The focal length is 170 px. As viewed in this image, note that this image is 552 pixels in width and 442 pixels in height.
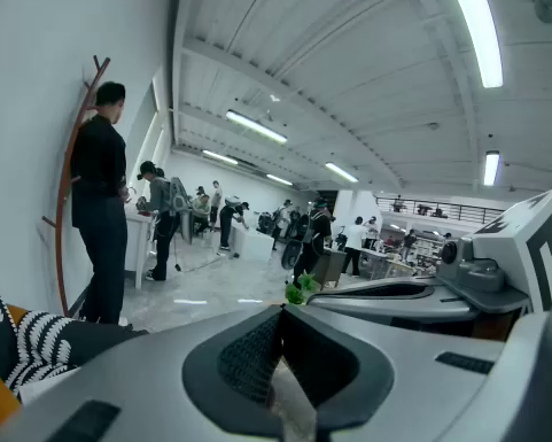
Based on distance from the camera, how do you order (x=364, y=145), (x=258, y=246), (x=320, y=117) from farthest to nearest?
1. (x=258, y=246)
2. (x=364, y=145)
3. (x=320, y=117)

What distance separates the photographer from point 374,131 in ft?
8.220

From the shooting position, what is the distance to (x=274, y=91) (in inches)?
77.29

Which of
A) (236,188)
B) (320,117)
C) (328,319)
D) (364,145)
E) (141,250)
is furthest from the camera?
(236,188)

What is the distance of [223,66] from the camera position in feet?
5.345

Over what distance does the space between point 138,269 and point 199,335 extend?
88.16 inches

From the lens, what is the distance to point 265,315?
89mm

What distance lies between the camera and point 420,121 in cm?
182.3

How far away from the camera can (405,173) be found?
359.4 cm

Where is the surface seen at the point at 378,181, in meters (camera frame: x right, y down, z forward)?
(2.761, -1.059, 4.249)

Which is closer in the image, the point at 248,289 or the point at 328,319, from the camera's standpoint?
the point at 328,319

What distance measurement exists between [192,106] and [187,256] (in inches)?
116.64

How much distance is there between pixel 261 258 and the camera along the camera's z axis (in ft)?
12.851

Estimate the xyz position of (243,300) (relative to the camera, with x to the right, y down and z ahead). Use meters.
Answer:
(-0.417, 1.020, 2.128)

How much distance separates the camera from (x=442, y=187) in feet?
10.490

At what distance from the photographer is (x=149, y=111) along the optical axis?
2221 mm

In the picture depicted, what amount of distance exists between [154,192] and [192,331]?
2204 mm

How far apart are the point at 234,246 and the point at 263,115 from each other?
2.802 m

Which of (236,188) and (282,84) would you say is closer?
(282,84)

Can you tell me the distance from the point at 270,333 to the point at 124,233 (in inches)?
51.57

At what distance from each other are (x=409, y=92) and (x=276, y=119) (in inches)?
87.34

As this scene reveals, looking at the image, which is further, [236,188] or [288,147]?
[236,188]

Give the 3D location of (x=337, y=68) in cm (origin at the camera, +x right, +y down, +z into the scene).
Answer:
(68.2, -171.9, 151.5)
